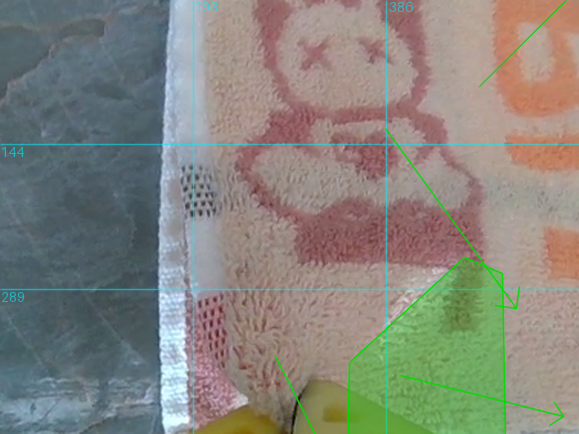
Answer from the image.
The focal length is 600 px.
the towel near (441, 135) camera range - 133 mm
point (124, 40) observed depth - 133 mm
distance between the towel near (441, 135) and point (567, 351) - 53 mm
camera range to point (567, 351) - 129 mm
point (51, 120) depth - 131 mm
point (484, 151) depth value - 136 mm
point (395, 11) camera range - 132 mm
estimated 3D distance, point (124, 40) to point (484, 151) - 85 mm
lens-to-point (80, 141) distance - 133 mm
